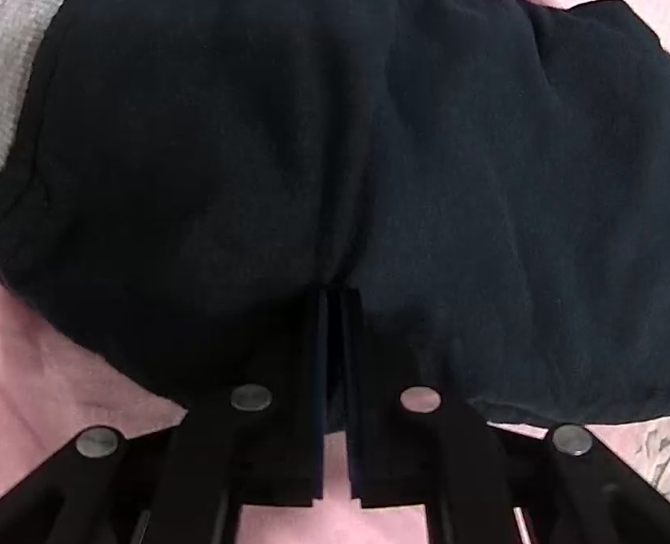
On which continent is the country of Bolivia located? South America
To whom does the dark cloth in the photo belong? The photo does not show who owns the dark cloth.
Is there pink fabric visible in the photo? Yes, there is.
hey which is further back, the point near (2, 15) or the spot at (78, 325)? Farther: the spot at (78, 325)
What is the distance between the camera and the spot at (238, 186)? 9.8 centimeters from the camera.
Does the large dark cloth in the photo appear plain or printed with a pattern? Plain, with some creases
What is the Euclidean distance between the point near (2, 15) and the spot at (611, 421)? ~22.0 centimeters
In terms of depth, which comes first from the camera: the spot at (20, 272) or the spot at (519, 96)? It's the spot at (20, 272).
